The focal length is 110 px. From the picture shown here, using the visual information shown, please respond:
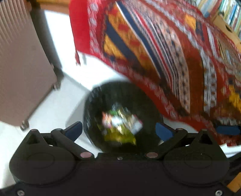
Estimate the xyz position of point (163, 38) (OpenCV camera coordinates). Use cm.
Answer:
(8.6, -11.7, 18.9)

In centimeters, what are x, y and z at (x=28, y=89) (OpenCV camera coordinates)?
(-52.6, -4.2, 48.9)

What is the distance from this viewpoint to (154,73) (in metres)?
0.28

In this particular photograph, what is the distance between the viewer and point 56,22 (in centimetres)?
35.7

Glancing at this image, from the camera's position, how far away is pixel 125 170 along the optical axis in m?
0.05

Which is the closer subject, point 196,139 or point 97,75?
point 196,139

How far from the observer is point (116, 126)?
1.620ft

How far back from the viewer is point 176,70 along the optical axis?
0.786 ft

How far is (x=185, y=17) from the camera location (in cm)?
25.3

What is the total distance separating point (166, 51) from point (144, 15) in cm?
9.1

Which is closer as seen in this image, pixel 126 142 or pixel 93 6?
pixel 93 6

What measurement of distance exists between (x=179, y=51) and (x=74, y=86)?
2.473ft

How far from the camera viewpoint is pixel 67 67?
654 mm

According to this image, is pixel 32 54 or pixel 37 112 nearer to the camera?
pixel 32 54

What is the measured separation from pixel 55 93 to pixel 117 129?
1.833ft

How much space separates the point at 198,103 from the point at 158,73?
0.13m

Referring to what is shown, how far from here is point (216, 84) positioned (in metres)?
0.19

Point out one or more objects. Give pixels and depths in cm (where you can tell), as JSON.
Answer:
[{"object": "black bag", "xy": [93, 105], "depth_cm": 37.4}, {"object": "white floor", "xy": [60, 105], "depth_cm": 71.3}, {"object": "ribbed pink suitcase", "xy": [17, 60]}, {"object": "red patterned cloth", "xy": [165, 52], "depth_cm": 21.3}]
